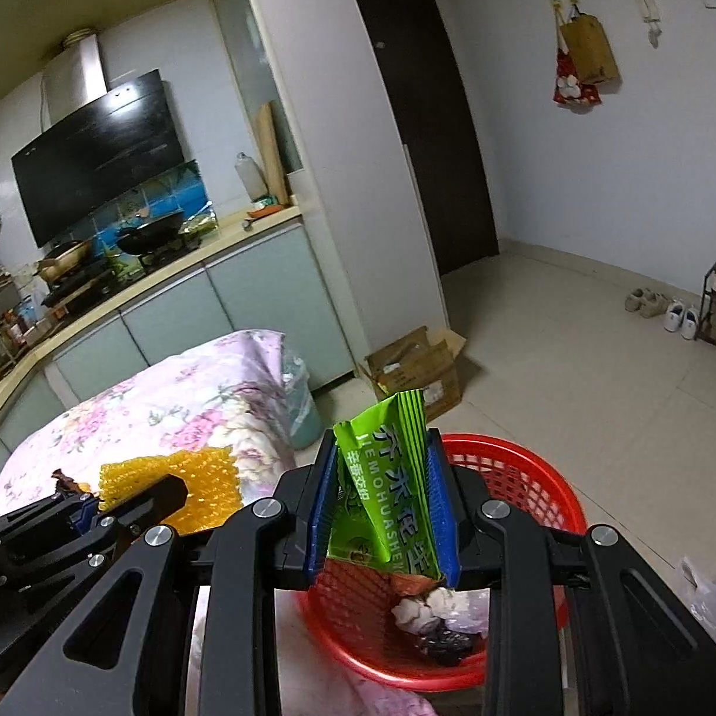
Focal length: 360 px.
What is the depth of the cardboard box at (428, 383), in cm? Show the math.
Real size ≈ 29.9 cm
Opposite edges: (403, 337), (444, 411)
Size in the image = √((444 - 403)² + (411 - 337)²) = 85 px
Distance from the camera = focal length · real size / size in the image = 360 · 29.9 / 85 = 126.6 cm
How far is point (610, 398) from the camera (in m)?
1.07
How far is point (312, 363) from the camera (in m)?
1.46
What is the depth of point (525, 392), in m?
1.23
